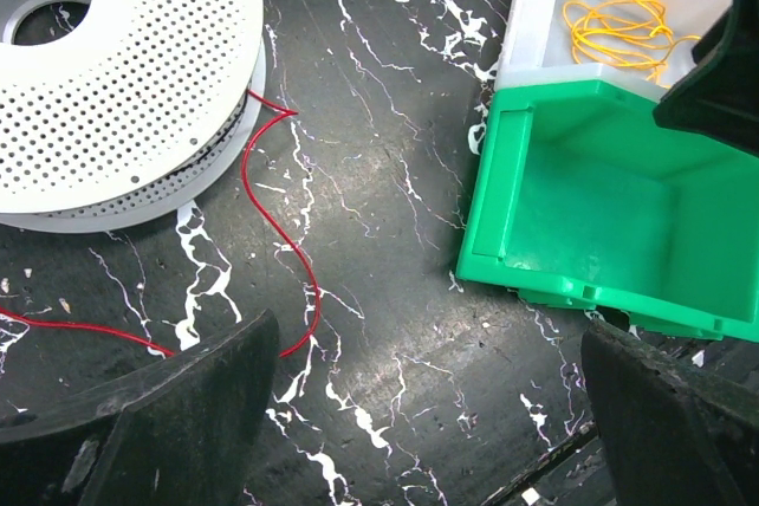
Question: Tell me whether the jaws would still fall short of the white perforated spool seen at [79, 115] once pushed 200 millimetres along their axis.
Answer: no

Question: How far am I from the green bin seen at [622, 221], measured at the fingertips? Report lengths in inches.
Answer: 10.5

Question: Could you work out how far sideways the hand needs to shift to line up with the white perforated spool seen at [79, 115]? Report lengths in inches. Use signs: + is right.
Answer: -5.9

